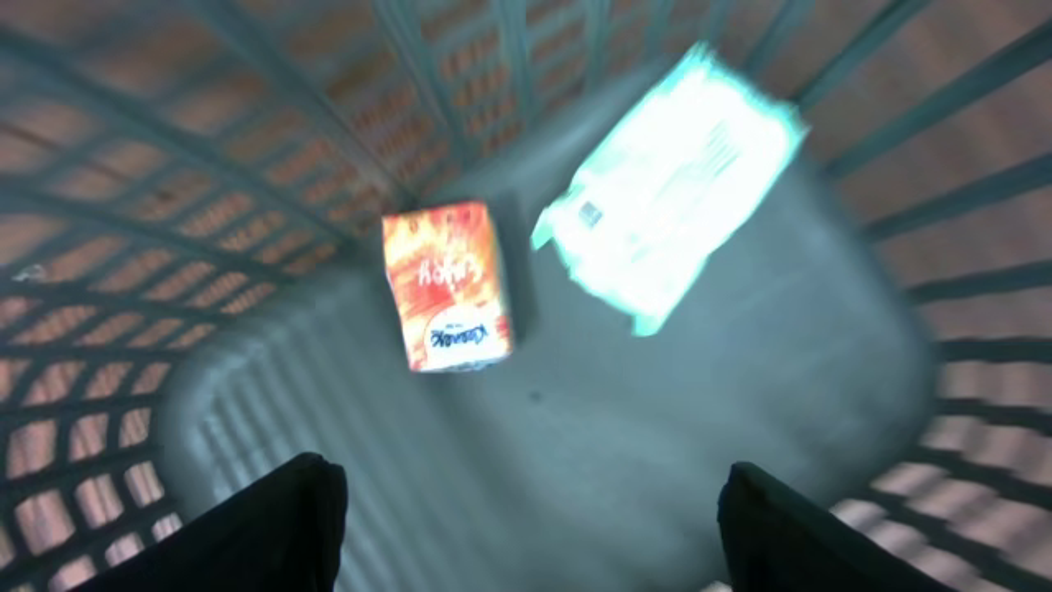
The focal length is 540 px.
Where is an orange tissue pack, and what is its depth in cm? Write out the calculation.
Location: (439, 240)
Edges: (434, 209), (461, 368)
Span in the image = √((461 − 434)² + (368 − 209)²) = 161 px
Real span ≈ 7.6 cm
Distance = focal length × real span ÷ span in the image = 540 × 7.6 ÷ 161 = 25.5 cm
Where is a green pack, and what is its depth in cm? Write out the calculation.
Location: (669, 186)
Edges: (586, 288), (750, 87)
Span in the image = √((750 − 586)² + (288 − 87)²) = 259 px
Real span ≈ 12.5 cm
Distance = focal length × real span ÷ span in the image = 540 × 12.5 ÷ 259 = 26.1 cm
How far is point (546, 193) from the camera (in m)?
0.277
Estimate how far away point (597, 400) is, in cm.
27.1
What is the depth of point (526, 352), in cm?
27.5
